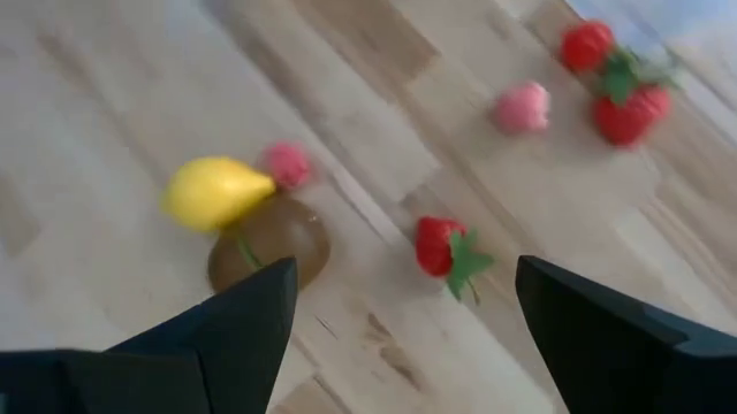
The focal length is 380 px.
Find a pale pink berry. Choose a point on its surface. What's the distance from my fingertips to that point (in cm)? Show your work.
Where the fingertips would meet: at (410, 272), depth ≈ 10.9 cm
Pale pink berry: at (288, 163), depth ≈ 20.9 cm
Ahead = object depth - fingertip depth = 20.9 - 10.9 = 10.0 cm
Right of the fingertips ≈ -5.8 cm
Down from the fingertips ≈ -4.4 cm
Straight-line distance = √(ahead² + right² + down²) = √(10.0² + (-5.8)² + (-4.4)²) = 12.4 cm
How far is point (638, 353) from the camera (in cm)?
6.2
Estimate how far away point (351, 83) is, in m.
0.228
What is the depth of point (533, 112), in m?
0.191
